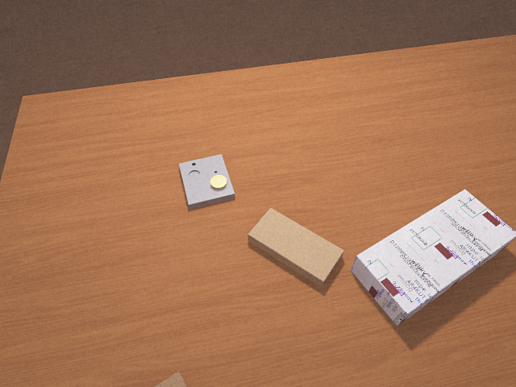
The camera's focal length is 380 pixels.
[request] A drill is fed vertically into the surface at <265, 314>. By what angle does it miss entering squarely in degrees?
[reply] 0
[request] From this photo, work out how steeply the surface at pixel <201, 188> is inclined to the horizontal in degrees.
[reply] 0
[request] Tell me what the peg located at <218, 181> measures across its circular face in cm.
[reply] 2.4
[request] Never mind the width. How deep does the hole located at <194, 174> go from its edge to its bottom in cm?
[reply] 0.3
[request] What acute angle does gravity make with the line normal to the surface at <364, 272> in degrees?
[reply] 89
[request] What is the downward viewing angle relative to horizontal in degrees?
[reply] 53
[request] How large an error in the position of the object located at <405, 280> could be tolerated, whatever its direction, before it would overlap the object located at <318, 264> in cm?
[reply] 1.8
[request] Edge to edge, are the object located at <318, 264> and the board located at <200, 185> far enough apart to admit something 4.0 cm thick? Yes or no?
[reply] yes
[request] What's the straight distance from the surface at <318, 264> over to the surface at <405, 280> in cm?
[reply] 10.3
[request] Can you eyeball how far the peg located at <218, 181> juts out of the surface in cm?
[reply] 0.6
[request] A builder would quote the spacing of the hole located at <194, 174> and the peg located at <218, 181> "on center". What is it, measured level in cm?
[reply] 4.3
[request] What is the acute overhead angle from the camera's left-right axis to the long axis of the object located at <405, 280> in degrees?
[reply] 32
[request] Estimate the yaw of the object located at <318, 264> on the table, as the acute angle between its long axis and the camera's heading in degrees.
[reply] 54
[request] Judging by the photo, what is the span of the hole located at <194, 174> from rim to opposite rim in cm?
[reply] 1.7
